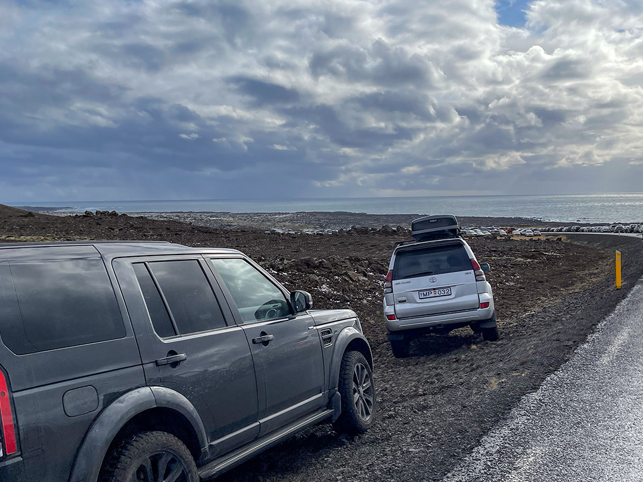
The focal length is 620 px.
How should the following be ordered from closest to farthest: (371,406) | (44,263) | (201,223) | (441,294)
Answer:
(44,263), (371,406), (441,294), (201,223)

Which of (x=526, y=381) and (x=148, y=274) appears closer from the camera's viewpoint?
(x=148, y=274)

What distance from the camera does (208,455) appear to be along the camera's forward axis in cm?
414

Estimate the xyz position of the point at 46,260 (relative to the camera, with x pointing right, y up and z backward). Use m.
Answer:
(-1.59, -0.12, -3.79)

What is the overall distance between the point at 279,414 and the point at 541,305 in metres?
12.0

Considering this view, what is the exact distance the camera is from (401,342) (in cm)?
1027

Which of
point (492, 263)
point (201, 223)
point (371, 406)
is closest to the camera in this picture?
point (371, 406)

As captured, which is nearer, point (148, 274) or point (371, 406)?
point (148, 274)

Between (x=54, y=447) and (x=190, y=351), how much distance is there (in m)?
1.07

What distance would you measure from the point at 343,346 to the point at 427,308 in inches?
169

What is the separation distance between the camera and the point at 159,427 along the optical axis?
3949 millimetres

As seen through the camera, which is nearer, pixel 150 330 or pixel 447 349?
pixel 150 330

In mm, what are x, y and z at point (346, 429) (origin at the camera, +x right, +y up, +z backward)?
(246, -1822, -5949)

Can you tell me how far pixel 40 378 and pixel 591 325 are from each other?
32.3 feet

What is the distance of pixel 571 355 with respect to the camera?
8599 millimetres

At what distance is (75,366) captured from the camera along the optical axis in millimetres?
3526

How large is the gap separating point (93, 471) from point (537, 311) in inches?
487

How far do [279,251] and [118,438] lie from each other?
27404 mm

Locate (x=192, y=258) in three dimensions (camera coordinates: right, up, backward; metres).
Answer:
(-0.98, -0.14, -4.86)

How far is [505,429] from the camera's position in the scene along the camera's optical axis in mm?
5669

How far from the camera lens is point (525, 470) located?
4.64m

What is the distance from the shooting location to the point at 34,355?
3.36 metres

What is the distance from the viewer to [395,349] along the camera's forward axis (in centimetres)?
1030
